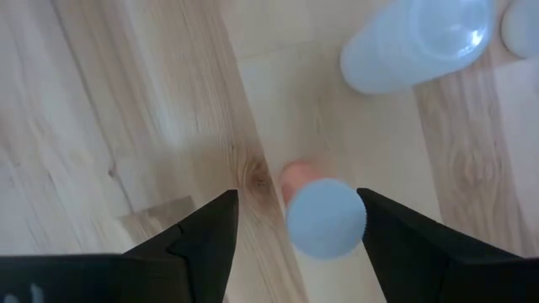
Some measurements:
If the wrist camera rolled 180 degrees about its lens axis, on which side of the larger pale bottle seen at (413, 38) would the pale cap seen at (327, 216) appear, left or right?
right
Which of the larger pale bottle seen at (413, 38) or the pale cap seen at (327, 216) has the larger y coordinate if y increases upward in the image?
the larger pale bottle
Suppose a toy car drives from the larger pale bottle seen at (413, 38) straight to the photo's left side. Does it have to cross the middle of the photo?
yes
